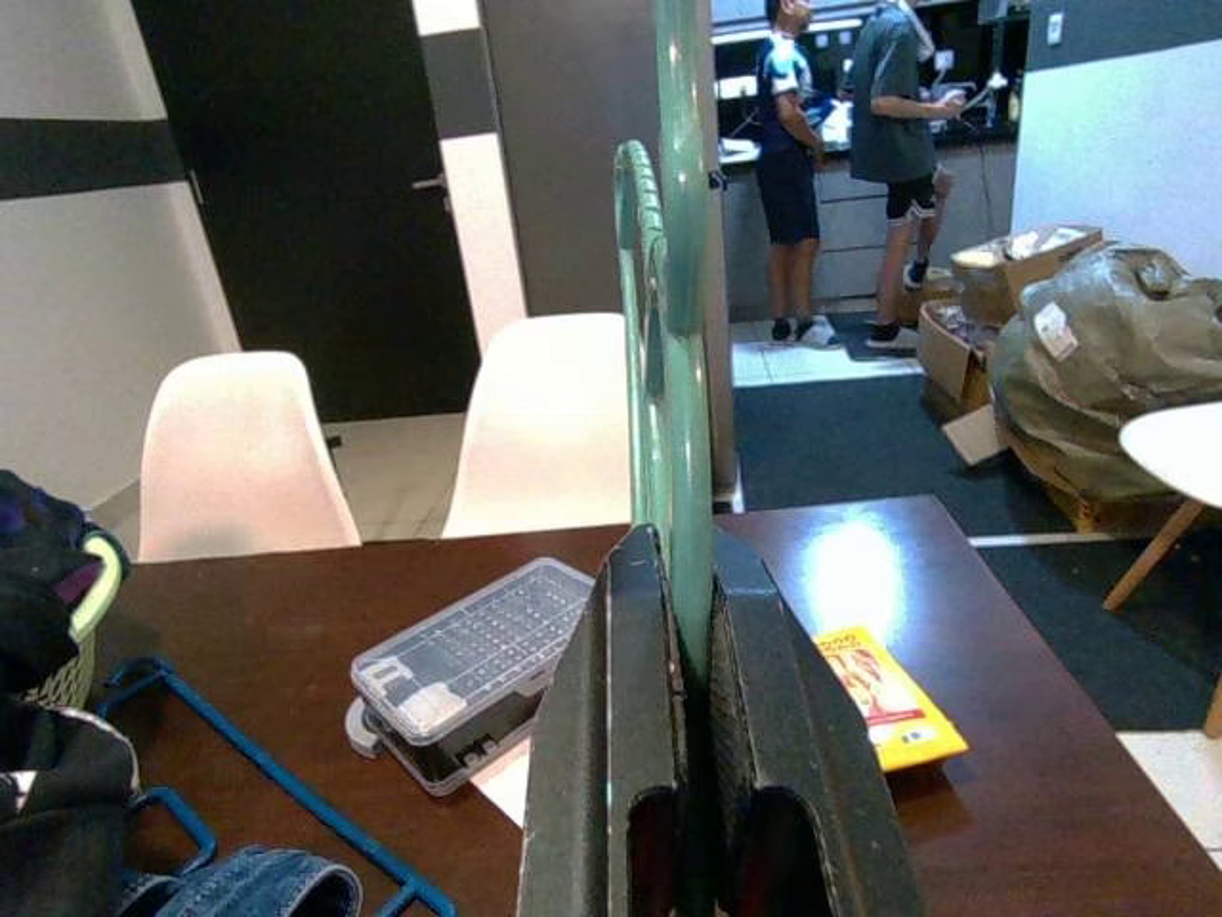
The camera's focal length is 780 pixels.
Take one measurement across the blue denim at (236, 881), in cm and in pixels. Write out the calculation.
True span ≈ 10.7 cm
Edge pixels: (125, 881), (358, 881)
Apparent span = 358 - 125 = 233 px
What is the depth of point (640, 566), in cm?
8.8
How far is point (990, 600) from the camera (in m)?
0.53
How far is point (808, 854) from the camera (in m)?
0.06
